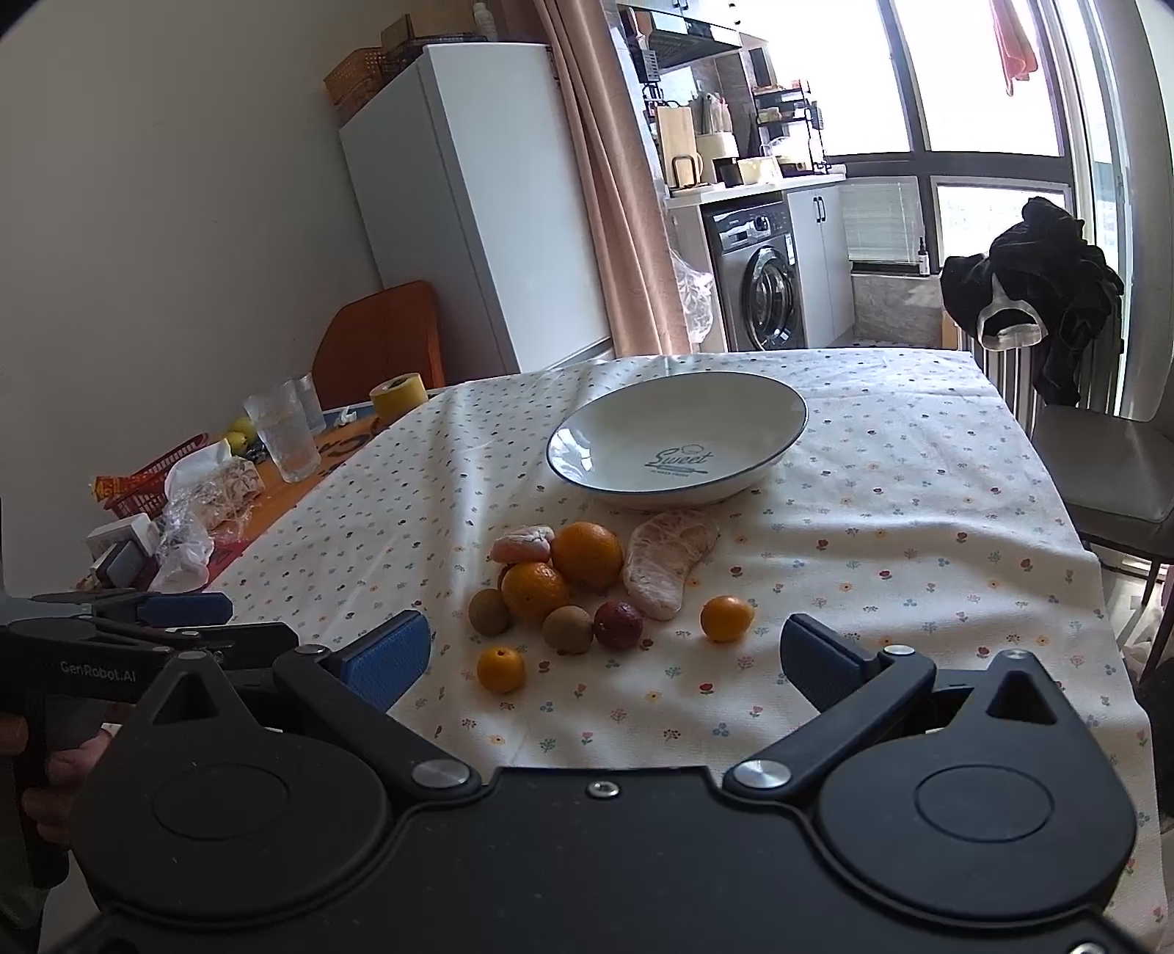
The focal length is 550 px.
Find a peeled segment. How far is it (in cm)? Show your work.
Location: (666, 544)
Opposite edges: (629, 540), (688, 572)
Size in pixels = sqrt((688 - 629)^2 + (572 - 540)^2) = 67 px
Real size ≈ 4.0 cm
Depth = focal length * real size / size in pixels = 550 * 4.0 / 67 = 32.8 cm
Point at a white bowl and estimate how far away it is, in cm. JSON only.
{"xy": [670, 442], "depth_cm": 45.8}
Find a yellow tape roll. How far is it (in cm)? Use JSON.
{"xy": [397, 395], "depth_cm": 70.9}
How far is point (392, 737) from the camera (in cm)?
6.2
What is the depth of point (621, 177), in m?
1.253
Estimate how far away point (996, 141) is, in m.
1.640
